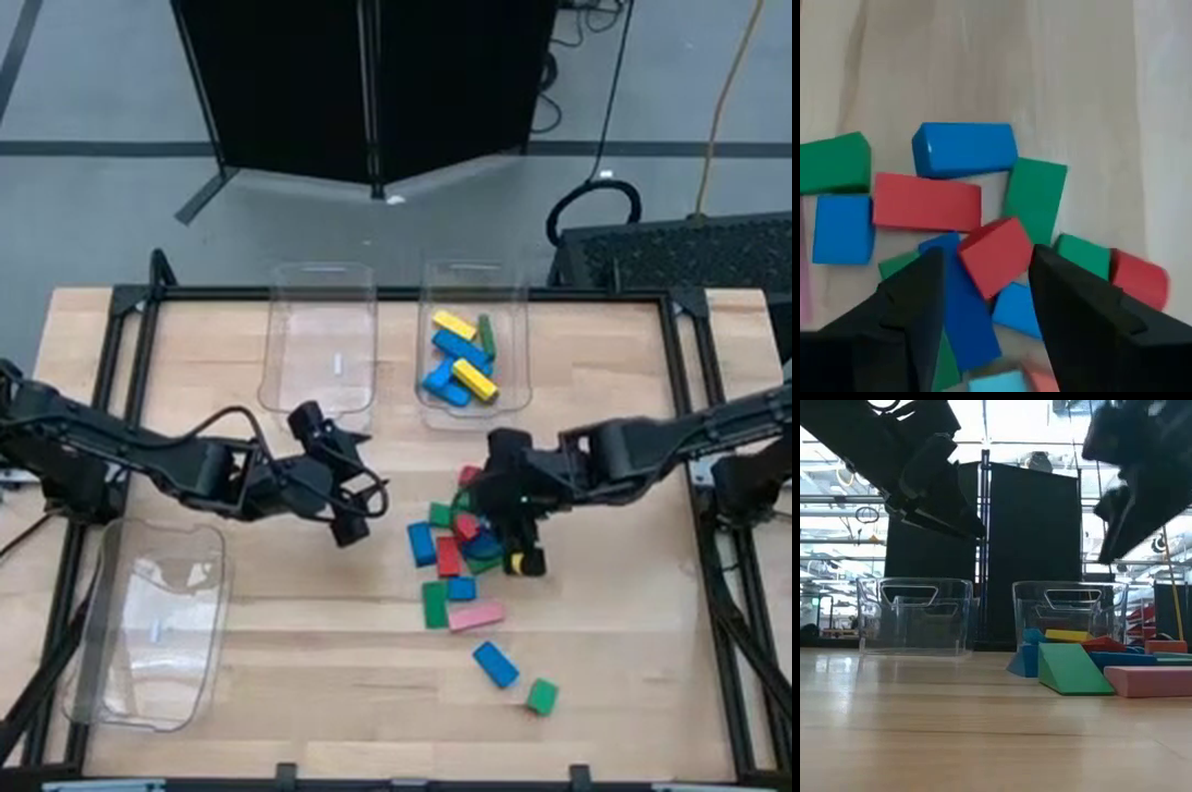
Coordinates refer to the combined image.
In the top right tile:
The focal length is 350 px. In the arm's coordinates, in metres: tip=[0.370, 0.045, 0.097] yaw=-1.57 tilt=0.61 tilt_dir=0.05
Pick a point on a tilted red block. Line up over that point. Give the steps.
Tilted red block: pixel (996, 256)
Where the gripper would land: (983, 270)
Gap right in the picture ≈ 0.007 m
Gap up in the picture ≈ 0.007 m
Picture right, in the arm's axes = (cos(yaw), sin(yaw)) = (cos(-1.57), sin(-1.57)) = (0.001, -1.000)
Picture up, in the arm's axes = (-sin(yaw), cos(yaw)) = (1.000, 0.001)
Move = gap right * picture right + gap up * picture up = 0.007 * (0.001, -1.000) + 0.007 * (1.000, 0.001) = (0.007, -0.007) m
Target = tip + move = (0.370, 0.045) + (0.007, -0.007) = (0.377, 0.038) m
Distance to move = sqrt(0.007^2 + (-0.007)^2) = 0.010 m
Lined up already (within 0.02 m)? 0.010 < 0.02, so yes
